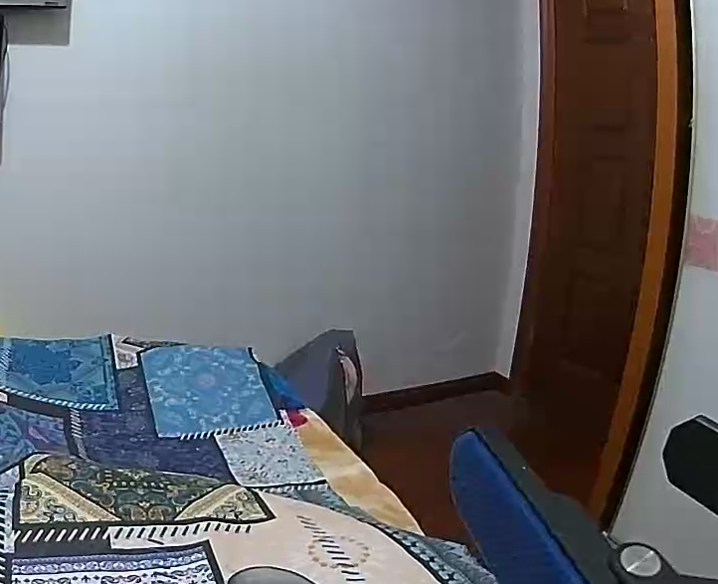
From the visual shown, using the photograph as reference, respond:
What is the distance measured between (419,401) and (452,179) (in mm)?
827

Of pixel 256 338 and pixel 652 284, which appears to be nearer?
pixel 652 284

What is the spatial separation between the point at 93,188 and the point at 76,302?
32.1 centimetres

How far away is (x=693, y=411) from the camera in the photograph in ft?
3.857

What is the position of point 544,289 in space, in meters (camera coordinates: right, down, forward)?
(0.728, -0.004, 2.312)

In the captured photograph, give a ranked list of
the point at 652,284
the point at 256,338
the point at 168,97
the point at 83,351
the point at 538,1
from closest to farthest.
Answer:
the point at 83,351 → the point at 652,284 → the point at 168,97 → the point at 256,338 → the point at 538,1

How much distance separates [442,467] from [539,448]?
426 mm

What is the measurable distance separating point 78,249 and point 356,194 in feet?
2.910

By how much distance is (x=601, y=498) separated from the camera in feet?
4.397

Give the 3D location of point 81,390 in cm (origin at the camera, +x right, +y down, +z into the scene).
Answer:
(-43.5, 16.3, 89.4)

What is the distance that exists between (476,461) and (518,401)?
95.54 inches

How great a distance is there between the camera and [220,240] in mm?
1732

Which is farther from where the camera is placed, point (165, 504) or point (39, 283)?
point (39, 283)

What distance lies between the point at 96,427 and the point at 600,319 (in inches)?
69.93

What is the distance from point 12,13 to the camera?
1259mm

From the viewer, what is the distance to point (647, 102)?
6.010ft

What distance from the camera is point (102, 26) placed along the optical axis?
1400 mm

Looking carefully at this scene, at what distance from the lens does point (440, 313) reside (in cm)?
229.5

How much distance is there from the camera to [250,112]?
169.0 cm

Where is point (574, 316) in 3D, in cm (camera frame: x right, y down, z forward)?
(81.0, 9.8, 218.4)

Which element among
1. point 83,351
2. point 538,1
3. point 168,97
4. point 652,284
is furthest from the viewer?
point 538,1

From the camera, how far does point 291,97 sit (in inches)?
69.03

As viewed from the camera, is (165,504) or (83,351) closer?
(165,504)
